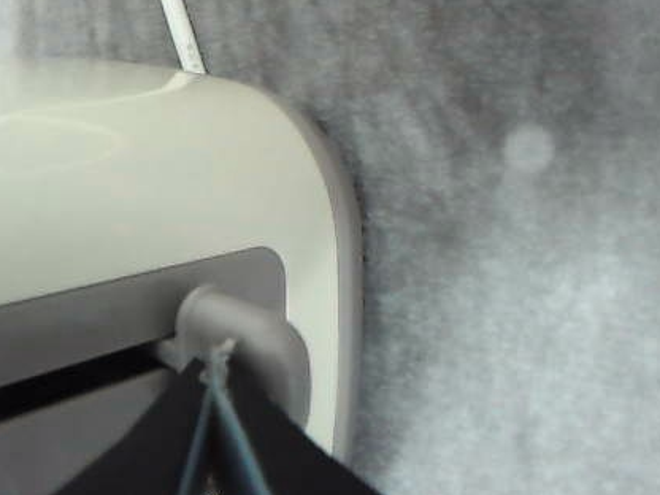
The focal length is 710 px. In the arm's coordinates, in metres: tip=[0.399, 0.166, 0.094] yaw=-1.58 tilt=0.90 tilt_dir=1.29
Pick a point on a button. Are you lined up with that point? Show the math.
Button: pixel (243, 340)
Where the gripper would land, going straight down: (305, 382)
Gap right in the picture: about -0.007 m
Gap up in the picture: about 0.008 m
Picture right, in the arm's axes = (cos(yaw), sin(yaw)) = (cos(-1.58), sin(-1.58)) = (-0.009, -1.000)
Picture up, in the arm's axes = (-sin(yaw), cos(yaw)) = (1.000, -0.009)
Move = gap right * picture right + gap up * picture up = -0.007 * (-0.009, -1.000) + 0.008 * (1.000, -0.009) = (0.008, 0.007) m
Goal = tip + move = (0.399, 0.166) + (0.008, 0.007) = (0.407, 0.173) m
Distance to move = sqrt(0.008^2 + 0.007^2) = 0.011 m
Lined up (within 0.02 m)? 0.011 < 0.02, so yes
